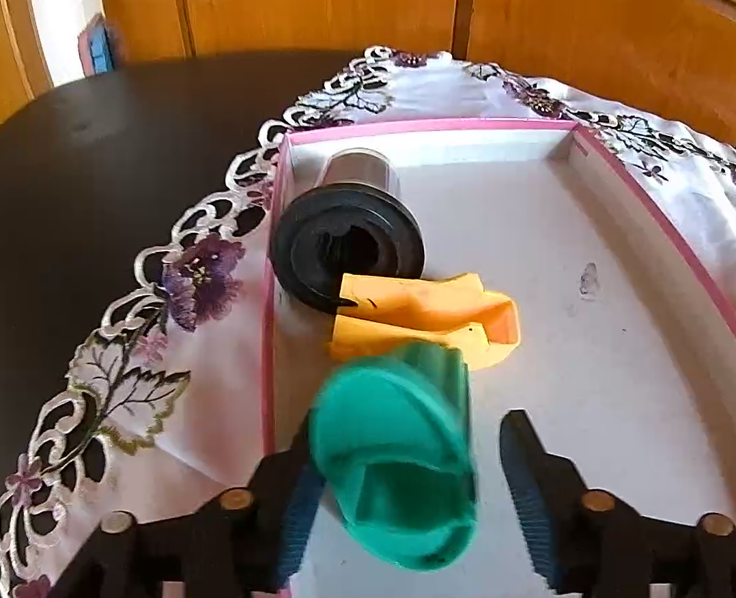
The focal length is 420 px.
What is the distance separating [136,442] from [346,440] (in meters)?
0.11

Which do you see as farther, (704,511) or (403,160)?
(403,160)

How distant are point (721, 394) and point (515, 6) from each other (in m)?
0.42

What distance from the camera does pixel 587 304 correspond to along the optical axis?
0.576 ft

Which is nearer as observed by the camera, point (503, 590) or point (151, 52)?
point (503, 590)

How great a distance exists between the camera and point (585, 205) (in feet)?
0.72

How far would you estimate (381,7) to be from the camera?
0.40 m

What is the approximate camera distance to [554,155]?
0.25m

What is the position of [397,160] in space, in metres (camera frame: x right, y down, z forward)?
(0.016, -0.084, 0.245)

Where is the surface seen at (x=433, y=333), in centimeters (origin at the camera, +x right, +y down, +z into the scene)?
(2.2, 1.1, 13.8)

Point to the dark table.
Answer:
[43, 187]

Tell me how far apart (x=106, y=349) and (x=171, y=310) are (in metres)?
0.04

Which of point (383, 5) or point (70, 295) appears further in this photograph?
point (383, 5)

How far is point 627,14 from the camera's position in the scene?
308 mm

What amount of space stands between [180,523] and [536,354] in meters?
0.14

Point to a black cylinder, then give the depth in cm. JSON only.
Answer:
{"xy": [350, 241], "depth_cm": 16.0}

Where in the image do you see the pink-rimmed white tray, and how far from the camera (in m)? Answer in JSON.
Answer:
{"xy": [719, 303], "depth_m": 0.139}

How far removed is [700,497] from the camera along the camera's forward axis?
0.11 meters

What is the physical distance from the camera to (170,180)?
0.879 feet

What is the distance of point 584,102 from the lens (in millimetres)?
338
